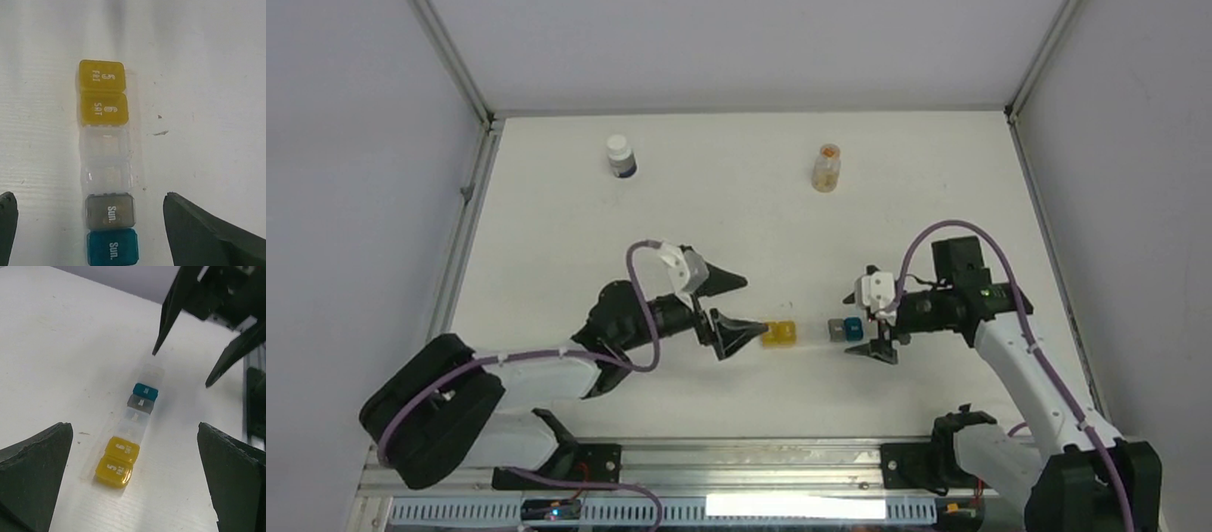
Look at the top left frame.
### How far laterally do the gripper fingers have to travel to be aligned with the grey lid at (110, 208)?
Centering the tool tip on the grey lid at (110, 208) calls for a sideways translation of 0.014 m to the right.

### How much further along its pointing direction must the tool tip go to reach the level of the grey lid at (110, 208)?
Only counting the approach direction, the grey lid at (110, 208) is forward of the fingertip plane by 0.044 m.

